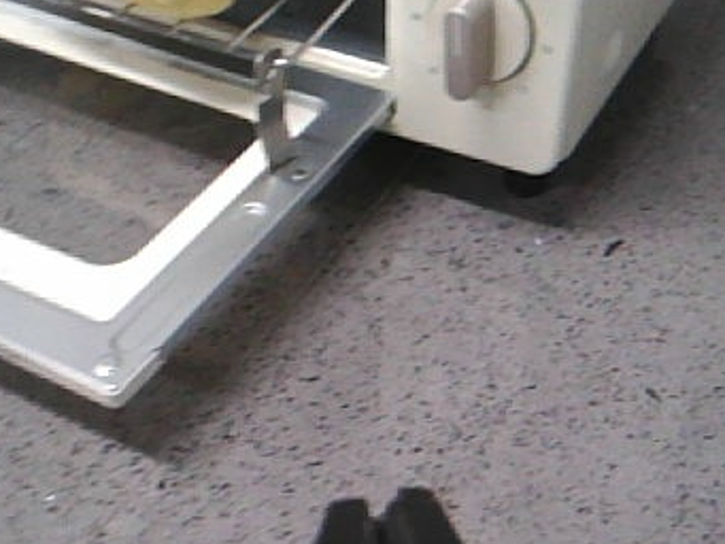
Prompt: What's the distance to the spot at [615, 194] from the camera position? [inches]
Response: 16.0 inches

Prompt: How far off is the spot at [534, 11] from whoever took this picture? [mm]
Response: 331 millimetres

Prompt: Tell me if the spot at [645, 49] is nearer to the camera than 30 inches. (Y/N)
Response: Y

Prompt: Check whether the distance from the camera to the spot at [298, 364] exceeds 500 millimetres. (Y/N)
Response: N

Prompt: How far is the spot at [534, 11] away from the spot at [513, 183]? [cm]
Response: 8.8 centimetres

